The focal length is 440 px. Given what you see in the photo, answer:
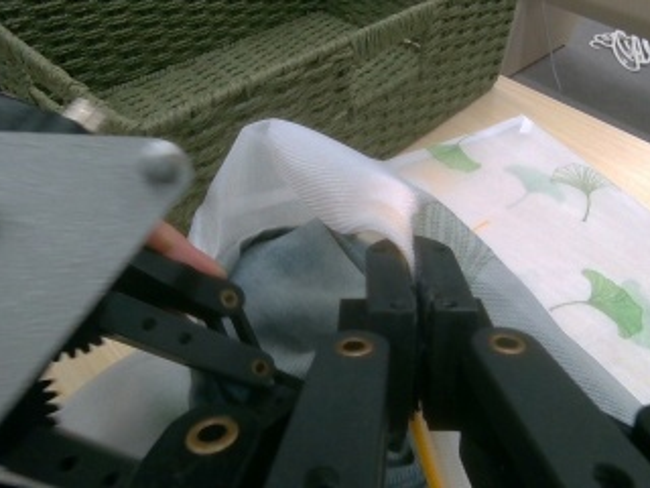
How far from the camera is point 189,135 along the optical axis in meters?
0.227

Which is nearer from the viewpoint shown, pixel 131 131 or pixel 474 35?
pixel 131 131

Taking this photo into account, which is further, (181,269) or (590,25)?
(590,25)

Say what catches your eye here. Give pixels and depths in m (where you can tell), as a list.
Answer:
- jeans (285, 283)
- bag (311, 173): 0.152 m
- basket (271, 70): 0.241 m

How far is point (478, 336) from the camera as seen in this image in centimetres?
7.0

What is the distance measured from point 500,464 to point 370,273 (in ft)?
0.140

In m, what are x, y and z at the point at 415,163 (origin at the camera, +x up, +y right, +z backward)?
(0.069, 0.078, -0.373)

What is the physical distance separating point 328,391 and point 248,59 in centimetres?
48.2

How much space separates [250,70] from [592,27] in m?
2.099

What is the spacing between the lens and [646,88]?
5.576 ft

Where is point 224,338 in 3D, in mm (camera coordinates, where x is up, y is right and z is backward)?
(-24, -25, -116)

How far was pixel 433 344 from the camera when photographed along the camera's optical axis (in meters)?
0.078

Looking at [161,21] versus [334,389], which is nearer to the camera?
[334,389]

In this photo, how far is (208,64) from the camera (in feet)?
1.557

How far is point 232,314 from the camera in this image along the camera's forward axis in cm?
13.2

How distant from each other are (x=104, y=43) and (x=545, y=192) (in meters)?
0.407

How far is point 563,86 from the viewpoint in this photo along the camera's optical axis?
1706 millimetres

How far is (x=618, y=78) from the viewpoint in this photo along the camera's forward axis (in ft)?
5.723
